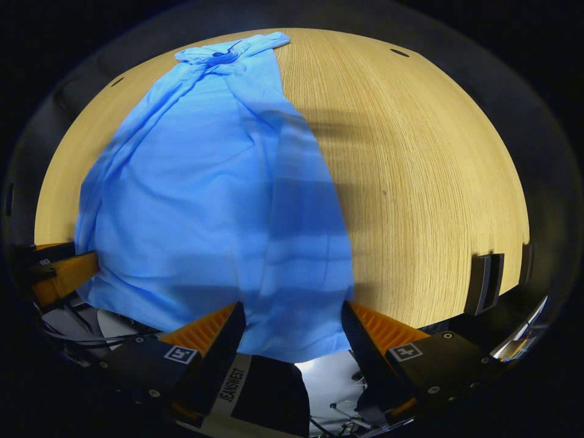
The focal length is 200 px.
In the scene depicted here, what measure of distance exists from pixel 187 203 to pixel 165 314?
102 millimetres

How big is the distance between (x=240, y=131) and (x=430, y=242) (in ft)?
0.63

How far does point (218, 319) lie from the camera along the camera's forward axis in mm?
104

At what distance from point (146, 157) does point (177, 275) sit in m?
0.13

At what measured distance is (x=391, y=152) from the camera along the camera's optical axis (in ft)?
0.49

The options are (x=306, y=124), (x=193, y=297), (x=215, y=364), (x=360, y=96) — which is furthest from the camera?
(x=360, y=96)

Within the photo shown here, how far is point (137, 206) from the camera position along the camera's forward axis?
0.13 meters

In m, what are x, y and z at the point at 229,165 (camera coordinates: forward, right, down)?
(0.139, -0.048, -0.046)

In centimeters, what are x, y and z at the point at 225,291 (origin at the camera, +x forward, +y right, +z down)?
(12.0, -4.6, 5.6)

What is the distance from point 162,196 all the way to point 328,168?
0.443 feet

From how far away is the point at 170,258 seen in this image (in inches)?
4.75

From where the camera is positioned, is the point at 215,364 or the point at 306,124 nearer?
the point at 215,364

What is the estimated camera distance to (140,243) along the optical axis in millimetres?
121

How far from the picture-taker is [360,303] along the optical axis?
0.397 ft

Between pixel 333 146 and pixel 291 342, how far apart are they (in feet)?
0.58

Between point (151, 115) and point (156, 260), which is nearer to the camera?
point (156, 260)

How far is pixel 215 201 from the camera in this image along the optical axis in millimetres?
132

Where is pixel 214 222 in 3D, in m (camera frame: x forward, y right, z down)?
(0.128, -0.054, 0.002)

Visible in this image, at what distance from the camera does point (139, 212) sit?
128 millimetres

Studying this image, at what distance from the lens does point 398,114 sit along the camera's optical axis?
164 millimetres

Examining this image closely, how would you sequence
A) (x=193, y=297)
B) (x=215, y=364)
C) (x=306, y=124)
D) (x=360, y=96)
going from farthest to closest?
(x=360, y=96) > (x=306, y=124) > (x=193, y=297) > (x=215, y=364)
